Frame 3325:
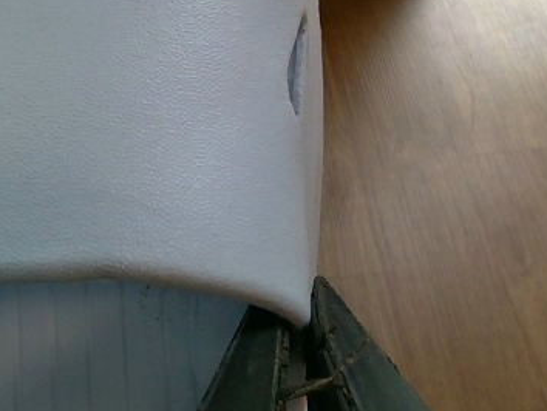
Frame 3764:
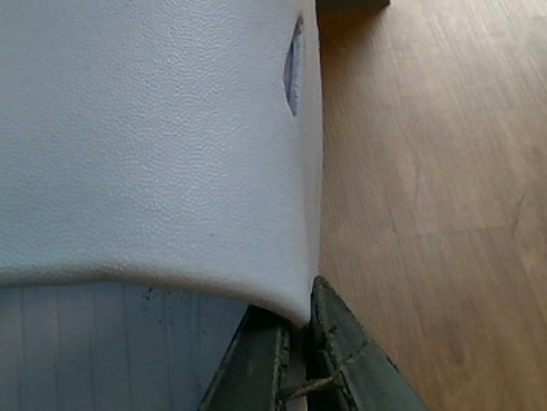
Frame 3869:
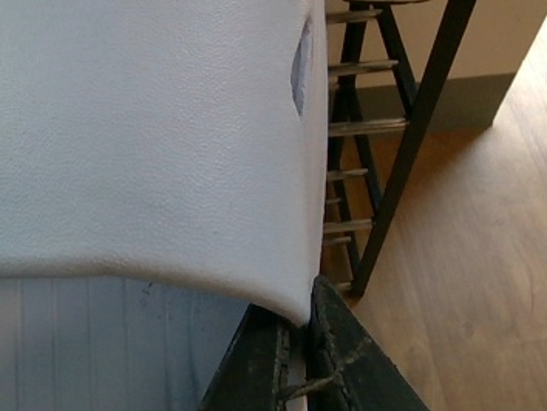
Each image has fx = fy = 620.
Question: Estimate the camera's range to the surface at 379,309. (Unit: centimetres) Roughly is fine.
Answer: roughly 69 cm

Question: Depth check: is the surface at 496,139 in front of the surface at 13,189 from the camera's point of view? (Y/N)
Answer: N

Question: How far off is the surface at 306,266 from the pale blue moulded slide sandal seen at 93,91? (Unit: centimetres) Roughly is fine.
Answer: roughly 4 cm

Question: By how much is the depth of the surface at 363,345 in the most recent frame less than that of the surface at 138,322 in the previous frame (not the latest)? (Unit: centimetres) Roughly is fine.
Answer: 5 cm

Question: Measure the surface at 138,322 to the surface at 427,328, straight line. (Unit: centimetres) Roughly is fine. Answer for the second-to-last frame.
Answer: roughly 44 cm

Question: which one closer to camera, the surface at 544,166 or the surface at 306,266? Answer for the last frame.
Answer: the surface at 306,266

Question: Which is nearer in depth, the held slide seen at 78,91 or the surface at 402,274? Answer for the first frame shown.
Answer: the held slide seen at 78,91

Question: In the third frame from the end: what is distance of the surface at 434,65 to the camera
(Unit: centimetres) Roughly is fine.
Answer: roughly 69 cm

